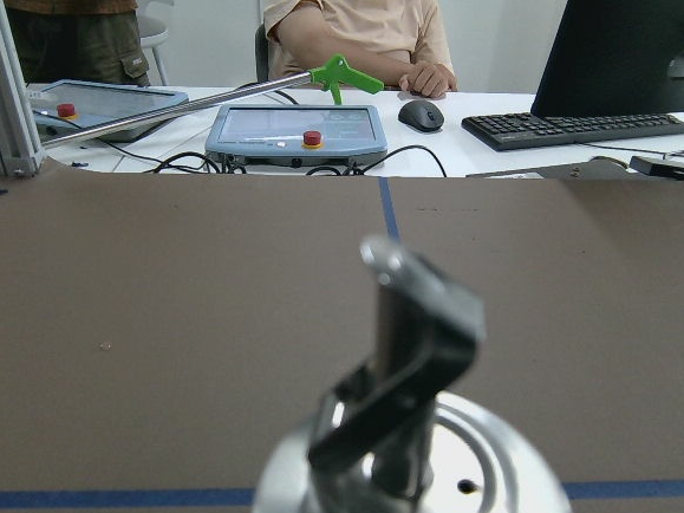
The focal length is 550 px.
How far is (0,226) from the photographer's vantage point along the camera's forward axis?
19.75 inches

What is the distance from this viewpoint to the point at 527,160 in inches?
37.25

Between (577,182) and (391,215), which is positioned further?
(577,182)

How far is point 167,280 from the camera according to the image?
1.451ft

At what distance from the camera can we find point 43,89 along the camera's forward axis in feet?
3.61

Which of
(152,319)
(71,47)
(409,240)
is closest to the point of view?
(152,319)

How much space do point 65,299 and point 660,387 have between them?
1.416ft

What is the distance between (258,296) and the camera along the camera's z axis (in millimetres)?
430

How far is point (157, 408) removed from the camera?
33.2 centimetres

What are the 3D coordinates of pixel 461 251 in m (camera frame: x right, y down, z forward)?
(0.109, -0.005, 0.499)

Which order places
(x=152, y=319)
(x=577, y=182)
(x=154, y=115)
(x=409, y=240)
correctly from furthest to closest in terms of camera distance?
(x=154, y=115) → (x=577, y=182) → (x=409, y=240) → (x=152, y=319)

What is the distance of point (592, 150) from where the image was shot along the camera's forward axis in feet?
3.27

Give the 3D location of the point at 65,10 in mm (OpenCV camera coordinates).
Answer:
(-698, -622, 1381)

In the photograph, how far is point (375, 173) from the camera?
0.88 metres

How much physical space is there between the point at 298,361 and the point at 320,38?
110.7 centimetres

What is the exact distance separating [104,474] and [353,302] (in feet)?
0.69

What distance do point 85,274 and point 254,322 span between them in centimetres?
15.4

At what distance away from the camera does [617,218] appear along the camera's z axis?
0.56 m

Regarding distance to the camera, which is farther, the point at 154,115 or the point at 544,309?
the point at 154,115

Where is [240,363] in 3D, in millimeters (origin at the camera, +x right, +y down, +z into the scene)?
(-68, 72, 367)

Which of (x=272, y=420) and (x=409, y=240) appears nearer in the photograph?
(x=272, y=420)

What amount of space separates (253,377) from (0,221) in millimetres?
323

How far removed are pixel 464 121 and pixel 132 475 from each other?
936 mm
